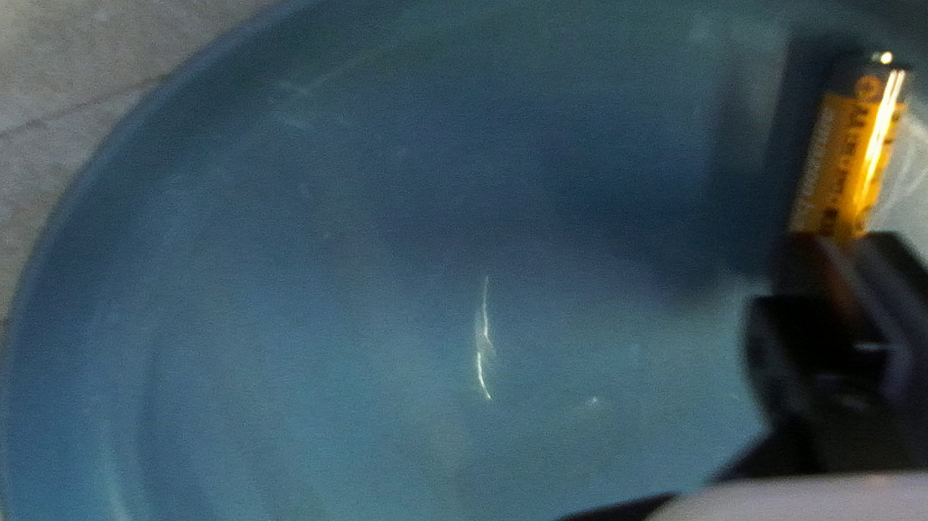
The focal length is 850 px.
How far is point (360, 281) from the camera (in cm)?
18.0
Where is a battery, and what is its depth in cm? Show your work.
Position in the image: (857, 138)
Opposite edges: (813, 134), (890, 156)
Size in the image = √((890 − 813)² + (156 − 134)²) = 80 px
Actual size ≈ 1.4 cm
Depth = focal length × actual size / size in the image = 850 × 1.4 / 80 = 14.9 cm
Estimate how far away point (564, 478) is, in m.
0.20
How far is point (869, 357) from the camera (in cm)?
11.9
